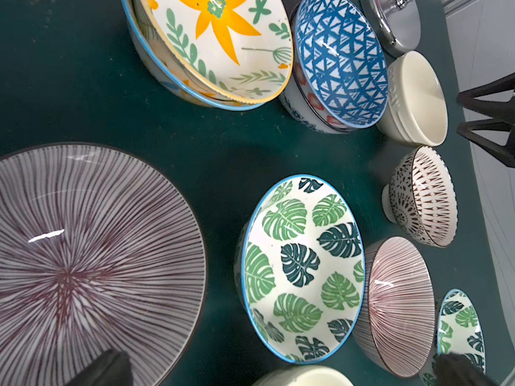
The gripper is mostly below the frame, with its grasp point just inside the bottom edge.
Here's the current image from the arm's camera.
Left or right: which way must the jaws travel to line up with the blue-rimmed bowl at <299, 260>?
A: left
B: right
B

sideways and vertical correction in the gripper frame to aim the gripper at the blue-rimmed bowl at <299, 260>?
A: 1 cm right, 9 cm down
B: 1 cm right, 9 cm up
A

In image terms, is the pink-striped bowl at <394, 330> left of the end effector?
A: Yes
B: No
B

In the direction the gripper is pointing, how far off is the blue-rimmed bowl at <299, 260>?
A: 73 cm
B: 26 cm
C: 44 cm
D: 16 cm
D

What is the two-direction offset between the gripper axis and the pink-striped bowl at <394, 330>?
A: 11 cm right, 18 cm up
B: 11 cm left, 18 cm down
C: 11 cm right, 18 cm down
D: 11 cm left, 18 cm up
C

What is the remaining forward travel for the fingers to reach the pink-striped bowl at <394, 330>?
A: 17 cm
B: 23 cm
A

